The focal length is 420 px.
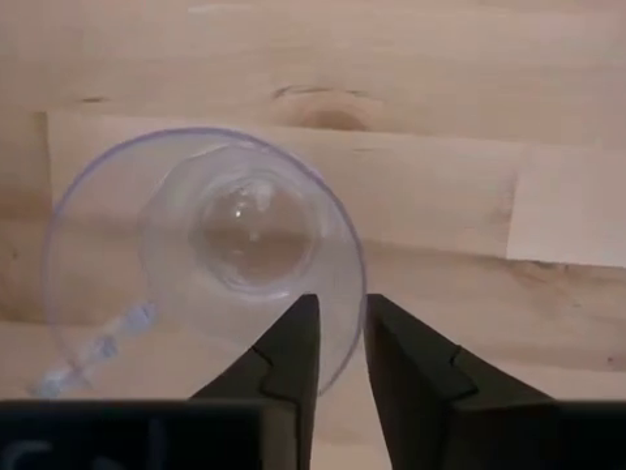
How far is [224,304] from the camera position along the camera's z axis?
181mm

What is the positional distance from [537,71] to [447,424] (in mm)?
149

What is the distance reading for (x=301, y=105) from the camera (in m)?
0.165

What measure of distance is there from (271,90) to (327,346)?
0.108m

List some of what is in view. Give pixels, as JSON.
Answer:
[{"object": "small clear glass cup", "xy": [204, 248]}]

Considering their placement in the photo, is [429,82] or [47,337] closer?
[429,82]

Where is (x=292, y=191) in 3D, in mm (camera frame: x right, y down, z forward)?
(-8, -18, 171)

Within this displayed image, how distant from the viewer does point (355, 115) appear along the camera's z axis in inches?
6.49

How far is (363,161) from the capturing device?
168mm

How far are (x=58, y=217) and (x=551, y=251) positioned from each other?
0.205 m

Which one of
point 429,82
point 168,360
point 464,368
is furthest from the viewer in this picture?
point 168,360

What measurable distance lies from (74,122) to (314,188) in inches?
3.98

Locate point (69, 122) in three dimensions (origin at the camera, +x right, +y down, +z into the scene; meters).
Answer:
(-0.099, -0.046, 0.169)

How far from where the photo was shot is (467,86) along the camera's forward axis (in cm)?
16.1

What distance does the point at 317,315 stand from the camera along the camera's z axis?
3.57 inches

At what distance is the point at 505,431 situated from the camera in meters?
0.046

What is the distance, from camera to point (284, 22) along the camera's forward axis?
0.160 m
